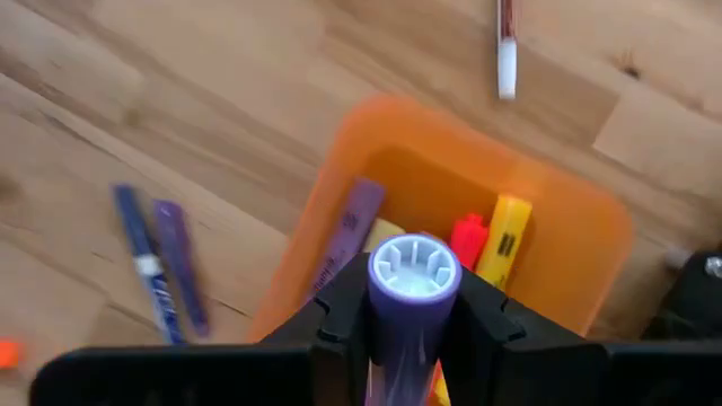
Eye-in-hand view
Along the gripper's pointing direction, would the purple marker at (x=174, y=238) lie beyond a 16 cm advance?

no

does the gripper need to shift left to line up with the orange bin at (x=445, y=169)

no

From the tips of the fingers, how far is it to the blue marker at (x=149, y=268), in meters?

0.182 m

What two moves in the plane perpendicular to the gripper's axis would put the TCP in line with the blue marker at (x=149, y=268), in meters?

0.144 m left; 0.059 m down

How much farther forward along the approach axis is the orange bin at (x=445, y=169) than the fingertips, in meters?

0.113 m

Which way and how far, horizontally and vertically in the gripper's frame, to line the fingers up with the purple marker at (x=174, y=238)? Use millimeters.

131 mm left; 44 mm down

